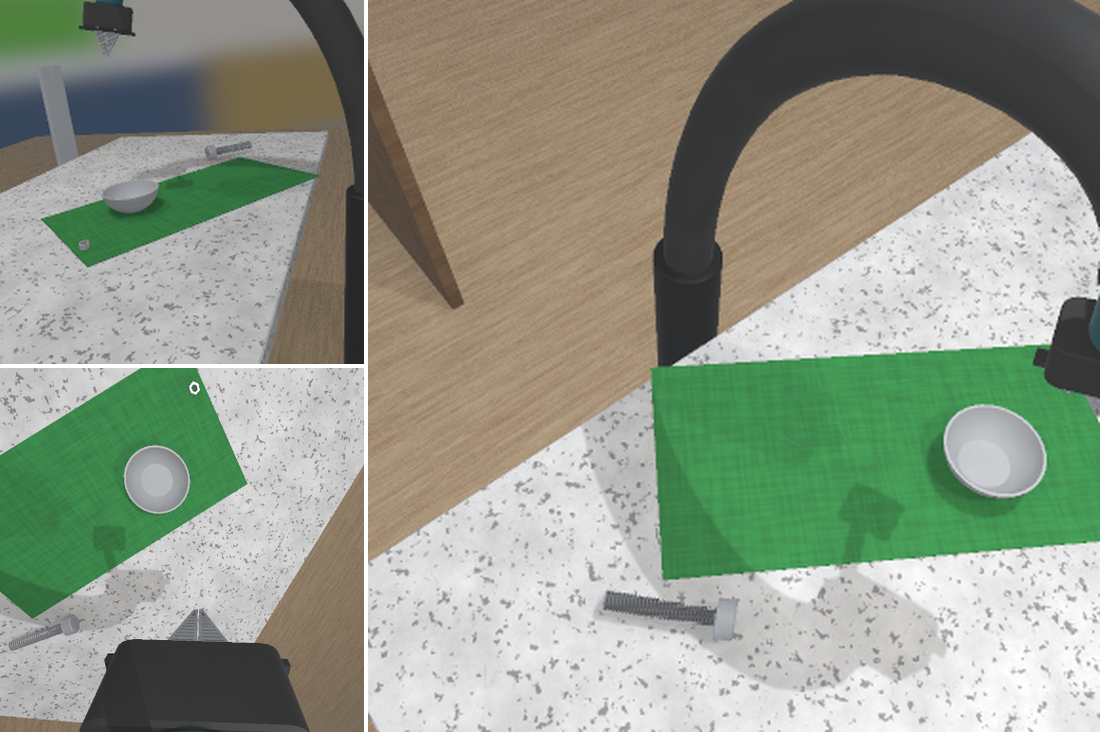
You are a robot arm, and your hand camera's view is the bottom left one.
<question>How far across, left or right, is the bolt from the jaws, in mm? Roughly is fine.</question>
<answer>I'd say 263 mm left.</answer>
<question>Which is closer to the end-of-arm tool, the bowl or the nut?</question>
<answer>The closer one is the bowl.</answer>
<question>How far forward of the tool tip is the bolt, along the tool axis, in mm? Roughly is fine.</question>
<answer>Around 184 mm forward.</answer>
